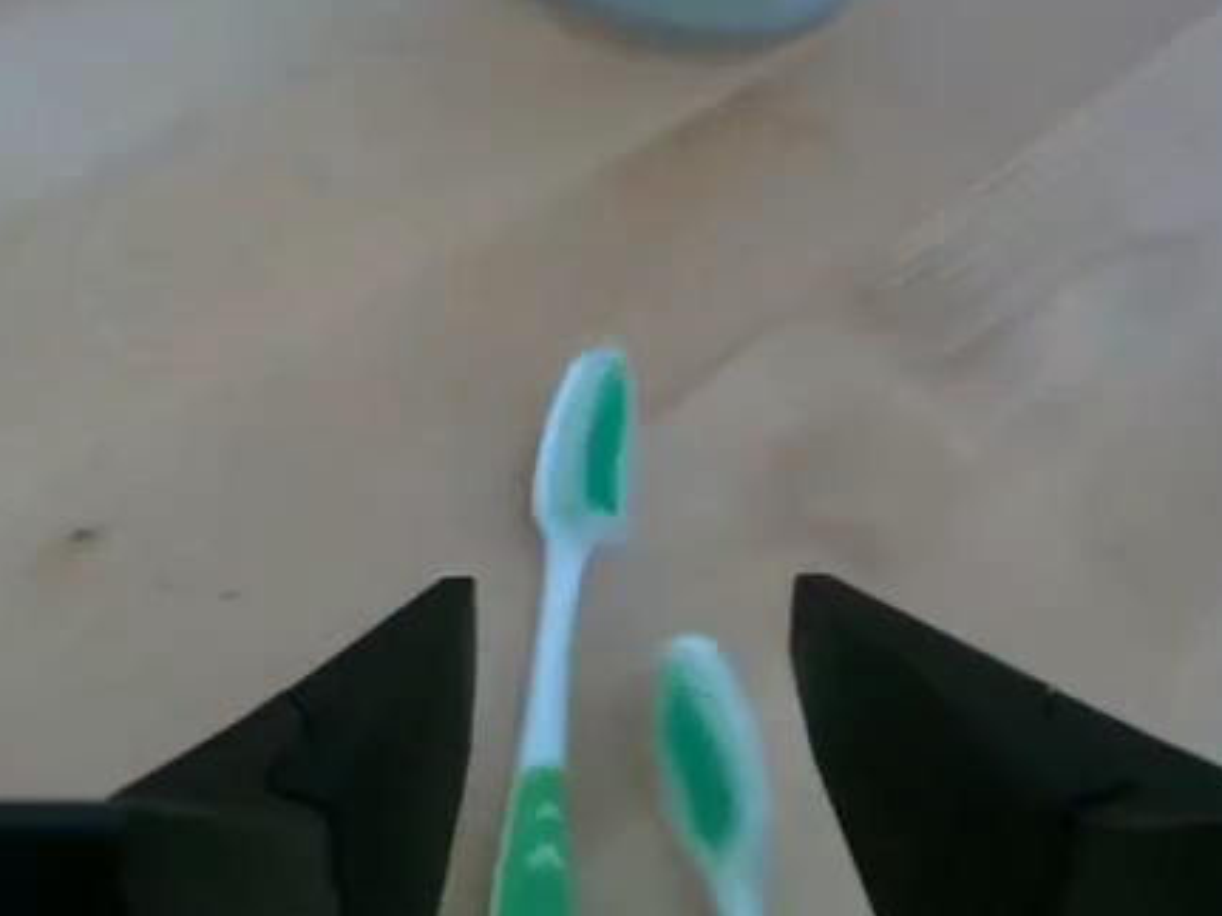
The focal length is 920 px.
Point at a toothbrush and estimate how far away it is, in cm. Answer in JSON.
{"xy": [710, 744], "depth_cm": 14.4}
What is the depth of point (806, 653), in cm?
10.1
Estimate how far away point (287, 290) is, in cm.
16.1
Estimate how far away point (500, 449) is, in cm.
15.7
